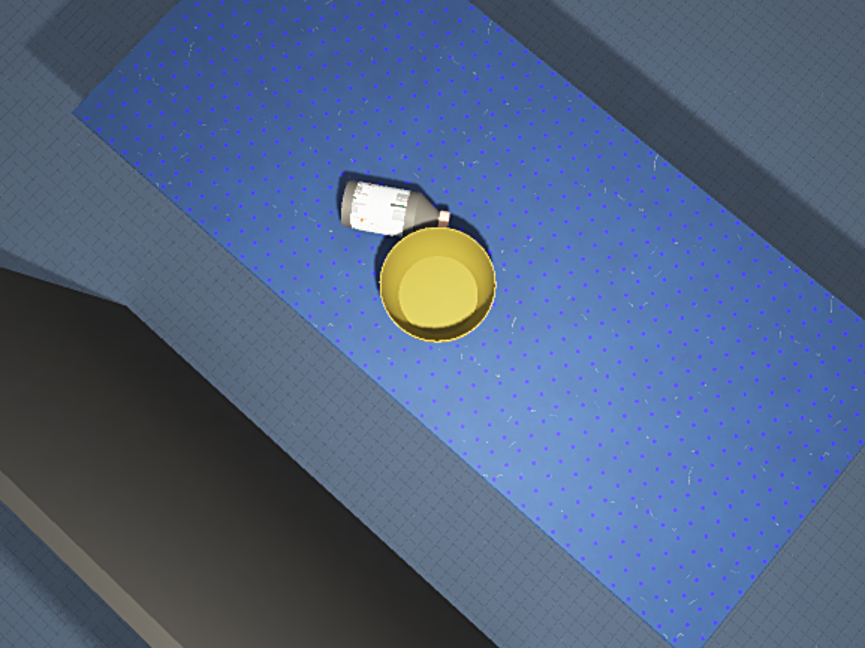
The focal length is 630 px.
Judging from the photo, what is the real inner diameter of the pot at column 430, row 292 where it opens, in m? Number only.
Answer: 0.159
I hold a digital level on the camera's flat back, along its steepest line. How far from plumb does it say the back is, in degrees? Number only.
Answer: 83
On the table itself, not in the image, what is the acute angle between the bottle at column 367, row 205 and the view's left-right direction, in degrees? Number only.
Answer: 11
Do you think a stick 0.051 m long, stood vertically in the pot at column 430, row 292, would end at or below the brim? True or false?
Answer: true
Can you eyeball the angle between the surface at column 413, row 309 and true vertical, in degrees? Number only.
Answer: 89
